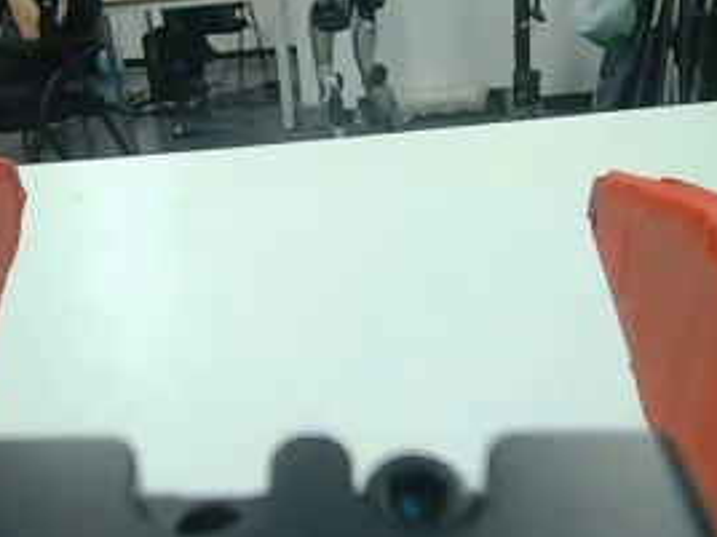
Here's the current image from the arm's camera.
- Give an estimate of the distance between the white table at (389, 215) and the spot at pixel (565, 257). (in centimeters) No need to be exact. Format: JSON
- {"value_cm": 14}
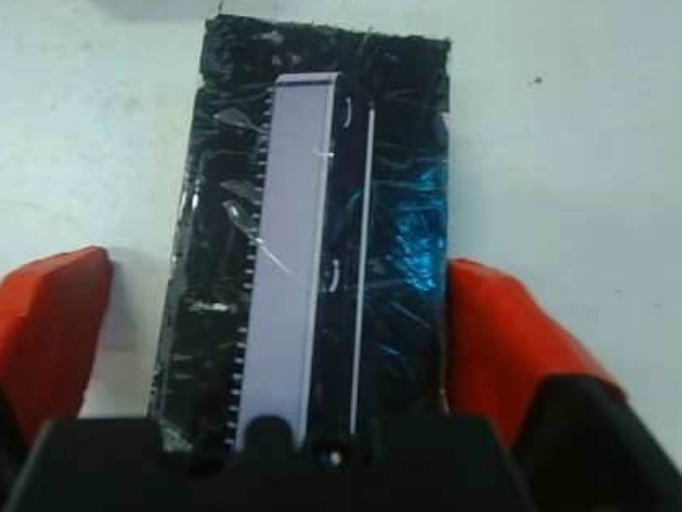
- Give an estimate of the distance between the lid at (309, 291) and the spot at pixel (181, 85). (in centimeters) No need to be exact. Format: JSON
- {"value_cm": 8}
